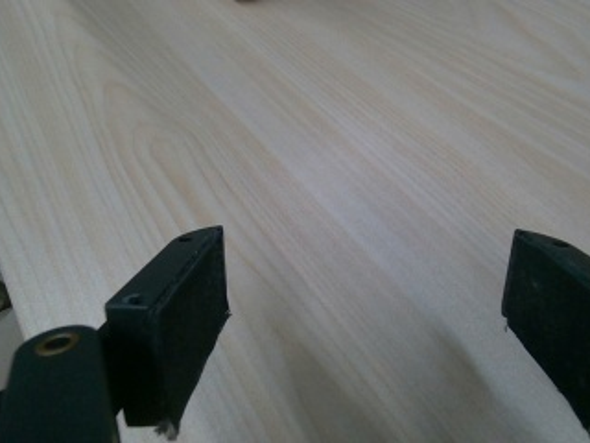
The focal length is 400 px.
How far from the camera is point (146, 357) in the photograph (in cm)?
6.7

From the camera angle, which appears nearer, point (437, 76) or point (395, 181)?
point (395, 181)

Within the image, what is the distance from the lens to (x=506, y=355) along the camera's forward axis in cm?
11.7

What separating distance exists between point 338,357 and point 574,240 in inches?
3.63

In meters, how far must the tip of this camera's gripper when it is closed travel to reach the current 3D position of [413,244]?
0.04

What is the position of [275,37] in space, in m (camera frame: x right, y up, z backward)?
(-0.010, 0.097, -0.214)

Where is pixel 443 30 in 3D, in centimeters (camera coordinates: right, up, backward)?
(7.6, 9.8, -20.0)

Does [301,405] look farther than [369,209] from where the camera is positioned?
No

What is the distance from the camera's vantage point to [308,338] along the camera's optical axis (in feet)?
0.42

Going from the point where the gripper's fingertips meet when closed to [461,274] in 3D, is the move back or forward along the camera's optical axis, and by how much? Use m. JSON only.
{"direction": "forward", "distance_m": 0.021}

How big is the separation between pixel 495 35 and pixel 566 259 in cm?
16.2

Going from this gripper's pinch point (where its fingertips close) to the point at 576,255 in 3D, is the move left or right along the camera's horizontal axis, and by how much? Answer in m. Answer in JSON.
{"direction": "right", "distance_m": 0.039}

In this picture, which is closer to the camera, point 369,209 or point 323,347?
point 323,347

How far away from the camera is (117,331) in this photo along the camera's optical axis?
0.218 ft

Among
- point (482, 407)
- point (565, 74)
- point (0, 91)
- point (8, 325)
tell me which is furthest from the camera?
point (8, 325)

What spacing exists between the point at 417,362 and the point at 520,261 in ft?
0.16

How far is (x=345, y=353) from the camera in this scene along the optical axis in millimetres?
125

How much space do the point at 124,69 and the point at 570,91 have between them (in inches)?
8.54

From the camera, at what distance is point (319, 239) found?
0.15 metres

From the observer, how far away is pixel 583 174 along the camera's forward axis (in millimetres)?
145

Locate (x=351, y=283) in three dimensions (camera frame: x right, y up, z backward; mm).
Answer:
(19, -21, -136)

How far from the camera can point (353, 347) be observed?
0.12 metres

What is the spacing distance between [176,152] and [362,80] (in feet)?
0.30

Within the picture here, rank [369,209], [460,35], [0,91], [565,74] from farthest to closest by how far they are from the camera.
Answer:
[0,91], [460,35], [565,74], [369,209]

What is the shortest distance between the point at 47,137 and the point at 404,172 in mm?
165

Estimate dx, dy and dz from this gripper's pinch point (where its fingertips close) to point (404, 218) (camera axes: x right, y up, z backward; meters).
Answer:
(0.023, 0.008, -0.035)

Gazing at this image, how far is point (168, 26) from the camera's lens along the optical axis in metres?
0.23
